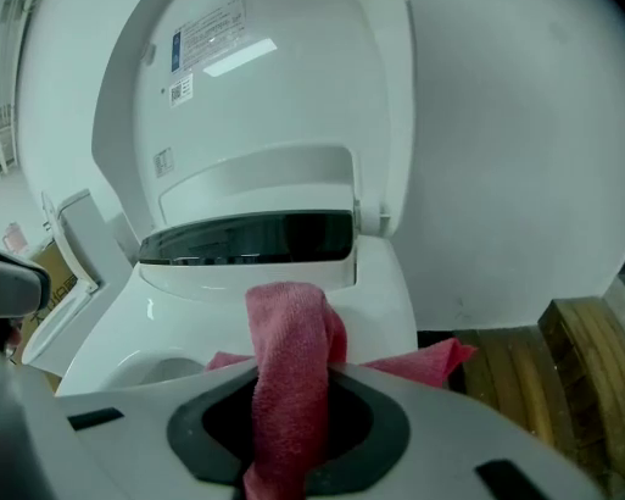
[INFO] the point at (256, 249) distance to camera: 0.15 metres
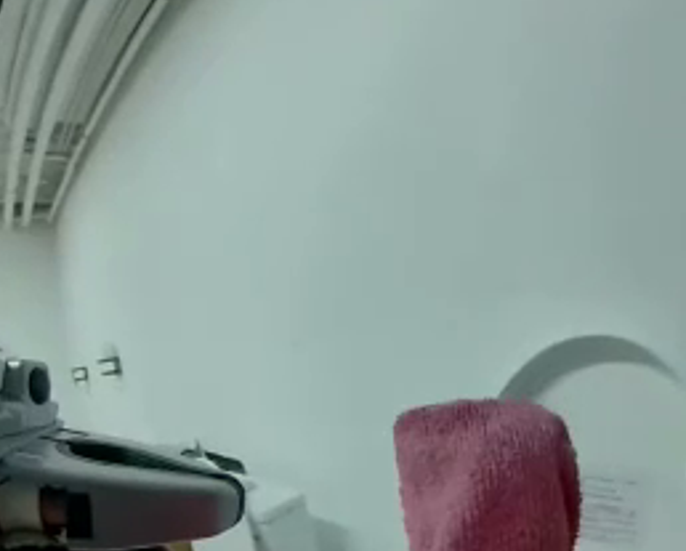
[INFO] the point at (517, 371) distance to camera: 0.49 metres
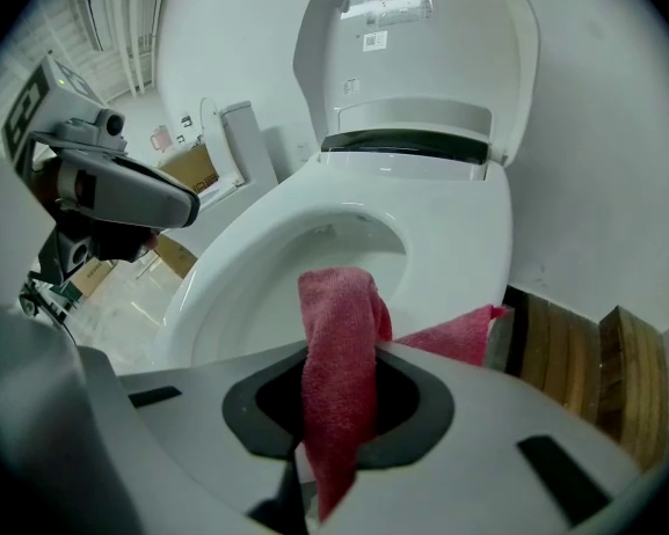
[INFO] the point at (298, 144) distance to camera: 0.65 metres
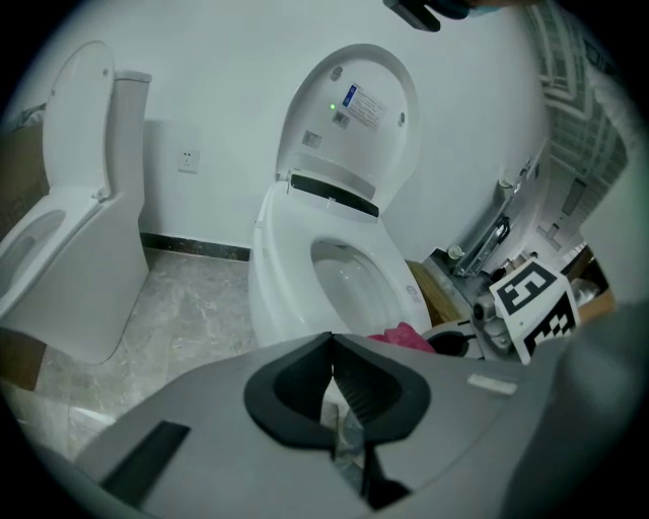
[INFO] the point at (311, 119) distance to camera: 0.33 metres
